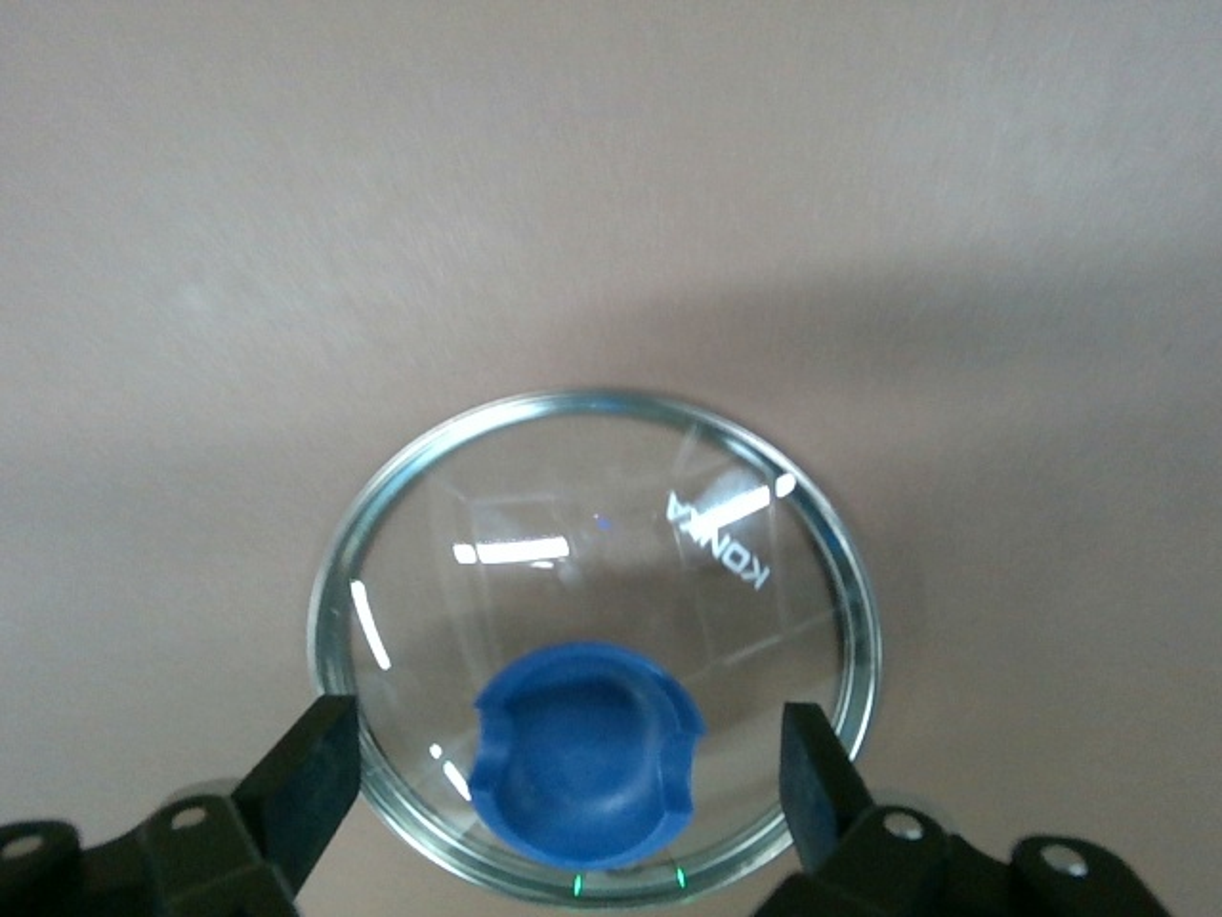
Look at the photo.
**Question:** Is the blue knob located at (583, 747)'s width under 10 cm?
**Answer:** Yes

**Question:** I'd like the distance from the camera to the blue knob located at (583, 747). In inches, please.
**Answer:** 7.0

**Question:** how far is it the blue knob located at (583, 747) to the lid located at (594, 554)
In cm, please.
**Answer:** 6.1

